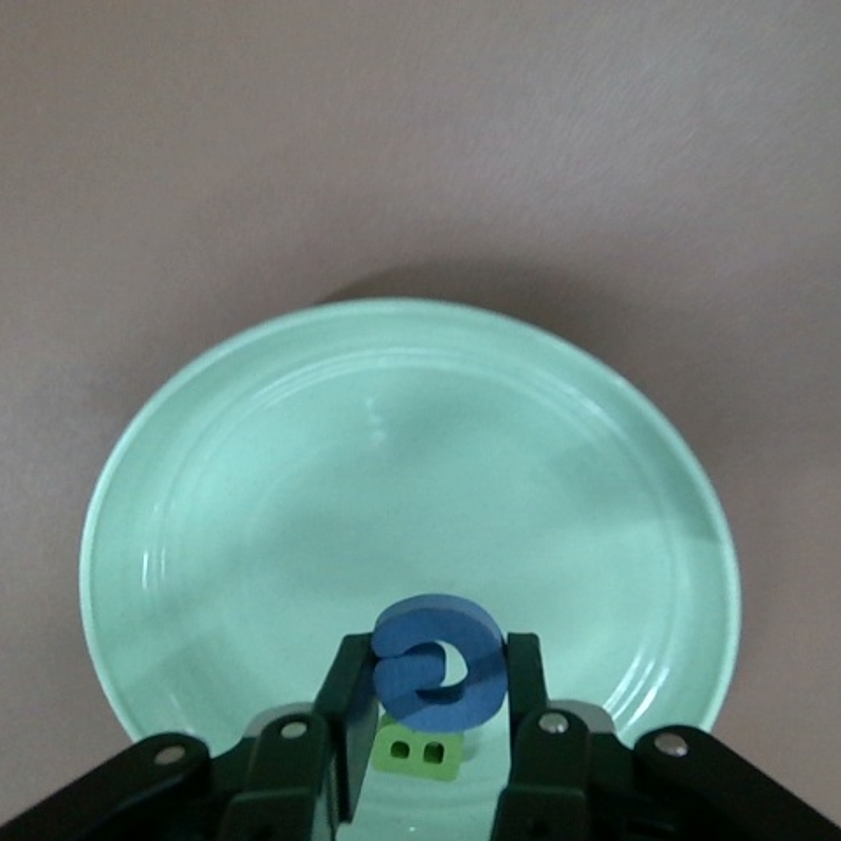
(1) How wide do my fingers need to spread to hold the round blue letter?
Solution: About 2.9 cm.
